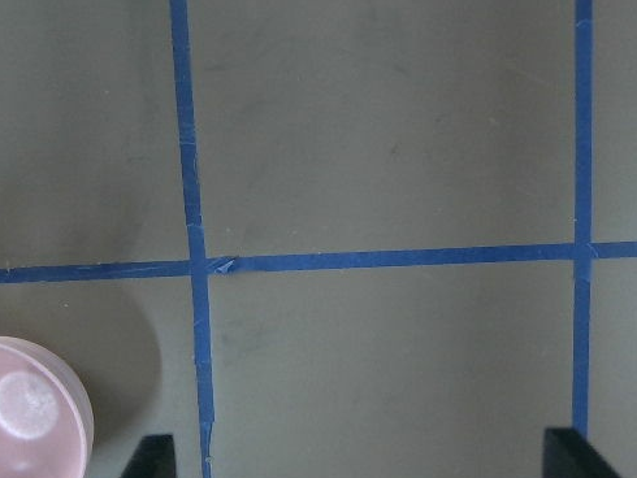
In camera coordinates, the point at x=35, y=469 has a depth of 15.5 inches.
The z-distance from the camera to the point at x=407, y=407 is 15.1 inches.
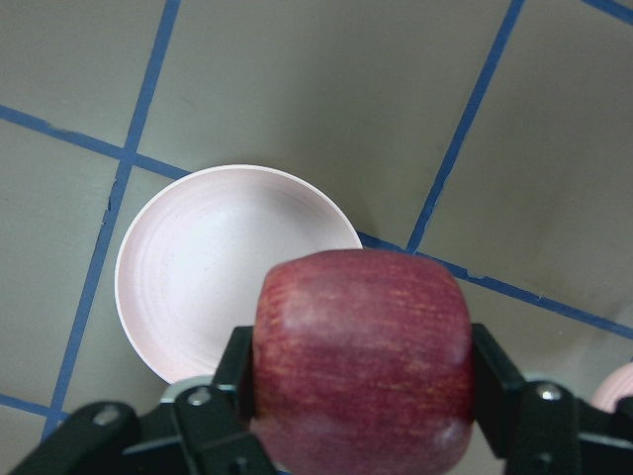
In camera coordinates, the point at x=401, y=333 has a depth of 5.0 inches.
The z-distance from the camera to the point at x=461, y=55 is 14.2 inches.
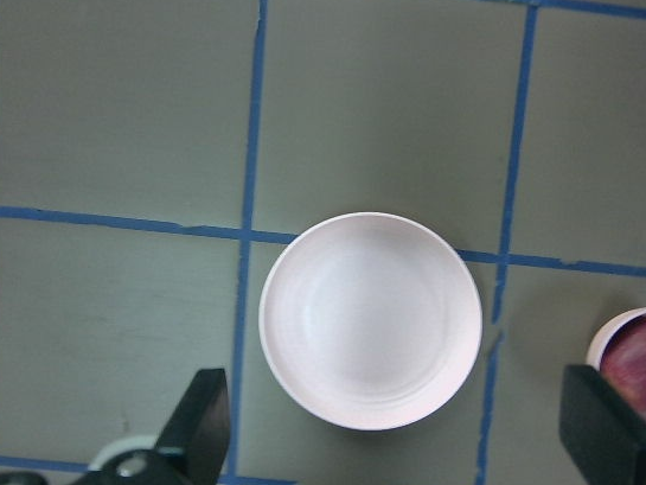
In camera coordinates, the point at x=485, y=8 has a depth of 19.5 inches.
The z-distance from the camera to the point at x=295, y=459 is 20.5 inches.
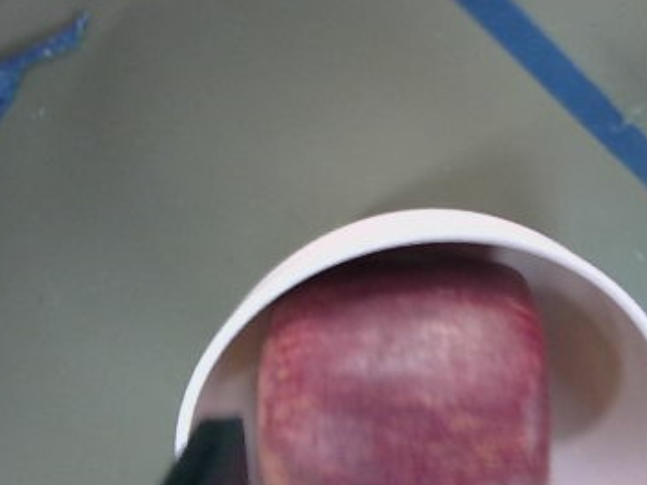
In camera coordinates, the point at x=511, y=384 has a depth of 7.1 inches.
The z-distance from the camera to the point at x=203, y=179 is 9.2 inches.
